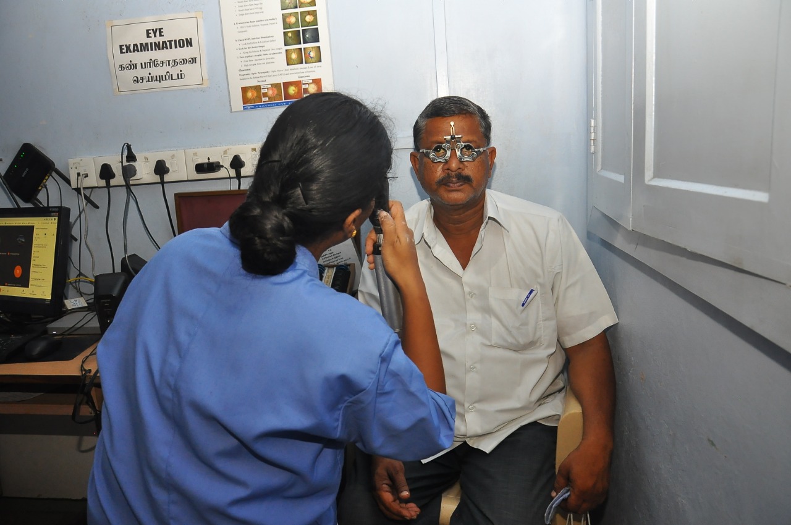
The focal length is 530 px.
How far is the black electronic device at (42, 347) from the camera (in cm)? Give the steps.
Opposite edges: (24, 356), (60, 338)
Actual size ≈ 12.8 cm
Size in the image = sqrt((60 - 24)^2 + (356 - 338)^2) = 40 px
Depth = focal length * actual size / size in the image = 530 * 12.8 / 40 = 169.6 cm
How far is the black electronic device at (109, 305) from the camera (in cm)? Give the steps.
Opposite edges: (127, 274), (100, 333)
Actual size ≈ 22.6 cm
Size in the image = sqrt((127 - 100)^2 + (333 - 274)^2) = 65 px
Depth = focal length * actual size / size in the image = 530 * 22.6 / 65 = 184.3 cm
